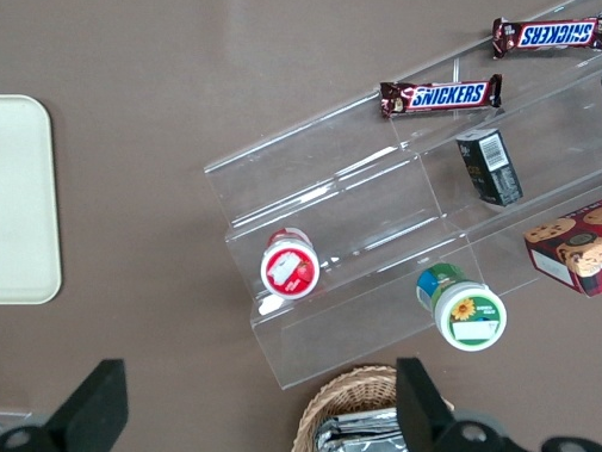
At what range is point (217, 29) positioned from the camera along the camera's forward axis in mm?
550

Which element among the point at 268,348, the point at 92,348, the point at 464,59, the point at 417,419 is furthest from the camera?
the point at 92,348

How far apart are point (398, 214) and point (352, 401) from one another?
0.819 ft

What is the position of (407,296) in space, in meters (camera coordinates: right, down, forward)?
(0.113, 0.075, 0.512)

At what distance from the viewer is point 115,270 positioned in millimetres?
602

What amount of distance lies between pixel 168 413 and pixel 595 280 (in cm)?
52.3

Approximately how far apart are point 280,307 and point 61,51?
0.397 meters

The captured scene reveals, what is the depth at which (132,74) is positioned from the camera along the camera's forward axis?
0.558 metres

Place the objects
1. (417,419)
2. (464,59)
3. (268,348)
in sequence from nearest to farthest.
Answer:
1. (417,419)
2. (268,348)
3. (464,59)

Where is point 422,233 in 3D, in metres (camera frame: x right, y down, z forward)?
(0.152, 0.009, 0.593)

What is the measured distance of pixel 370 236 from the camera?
23.56 inches

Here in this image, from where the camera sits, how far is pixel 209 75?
56.0 cm

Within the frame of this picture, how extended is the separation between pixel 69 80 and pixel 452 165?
47.4 centimetres

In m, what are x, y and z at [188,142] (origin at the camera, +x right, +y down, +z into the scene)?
(-0.137, -0.102, 0.573)

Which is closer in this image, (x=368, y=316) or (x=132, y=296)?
(x=368, y=316)

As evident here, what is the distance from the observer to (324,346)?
20.60 inches

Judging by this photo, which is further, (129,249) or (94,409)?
(129,249)

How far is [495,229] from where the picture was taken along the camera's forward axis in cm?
51.2

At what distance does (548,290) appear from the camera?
0.608 meters

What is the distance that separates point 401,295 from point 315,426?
219 mm

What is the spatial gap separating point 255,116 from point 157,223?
0.596ft

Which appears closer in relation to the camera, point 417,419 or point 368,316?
point 417,419

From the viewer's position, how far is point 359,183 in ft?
1.872
